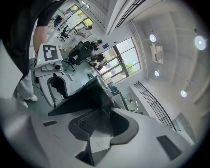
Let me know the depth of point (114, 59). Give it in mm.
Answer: 4376
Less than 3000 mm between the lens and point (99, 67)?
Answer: no
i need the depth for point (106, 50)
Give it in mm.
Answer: 3709
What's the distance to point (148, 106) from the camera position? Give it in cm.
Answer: 307.1
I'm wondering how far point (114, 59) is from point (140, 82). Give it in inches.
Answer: 162.3
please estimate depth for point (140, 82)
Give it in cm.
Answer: 525.2
